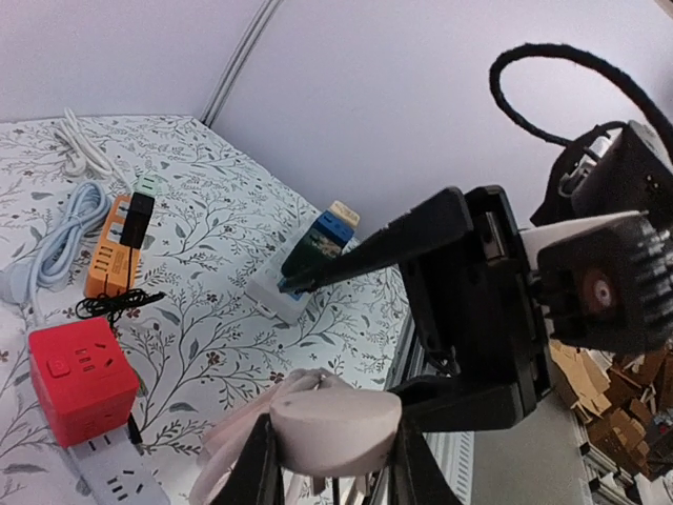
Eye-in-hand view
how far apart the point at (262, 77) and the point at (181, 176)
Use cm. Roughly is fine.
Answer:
41 cm
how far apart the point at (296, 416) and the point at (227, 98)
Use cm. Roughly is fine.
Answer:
96 cm
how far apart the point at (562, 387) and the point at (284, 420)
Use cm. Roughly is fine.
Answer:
96 cm
